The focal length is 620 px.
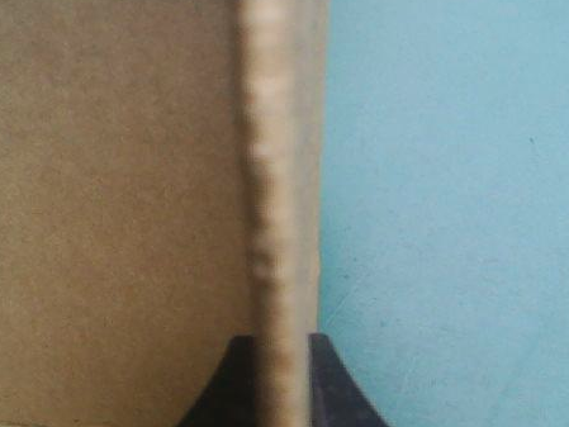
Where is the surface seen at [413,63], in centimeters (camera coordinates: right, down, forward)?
(7.1, -8.2, 34.6)

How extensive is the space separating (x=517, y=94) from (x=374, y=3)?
9.4 cm

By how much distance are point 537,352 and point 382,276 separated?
0.081 meters

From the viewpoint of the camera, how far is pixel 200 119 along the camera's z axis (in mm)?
166

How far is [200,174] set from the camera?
169mm

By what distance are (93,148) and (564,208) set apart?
0.246 metres

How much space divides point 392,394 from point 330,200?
10.1 centimetres

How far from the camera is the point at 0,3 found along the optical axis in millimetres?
163

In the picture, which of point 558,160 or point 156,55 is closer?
point 156,55

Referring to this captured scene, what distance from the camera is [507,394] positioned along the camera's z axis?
297 millimetres

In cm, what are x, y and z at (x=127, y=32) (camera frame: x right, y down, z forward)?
(-4.1, -4.7, 16.3)

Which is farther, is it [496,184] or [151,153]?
[496,184]

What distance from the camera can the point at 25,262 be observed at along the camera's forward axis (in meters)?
0.176

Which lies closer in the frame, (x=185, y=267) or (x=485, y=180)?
(x=185, y=267)

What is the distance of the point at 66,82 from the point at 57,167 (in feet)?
0.076

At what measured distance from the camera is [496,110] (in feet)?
1.105

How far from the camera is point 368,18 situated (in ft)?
1.166

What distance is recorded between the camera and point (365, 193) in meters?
0.328

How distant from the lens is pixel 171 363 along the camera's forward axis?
0.180 meters

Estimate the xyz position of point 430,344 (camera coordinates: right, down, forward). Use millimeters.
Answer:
(71, 63, 305)

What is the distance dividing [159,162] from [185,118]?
0.56 inches
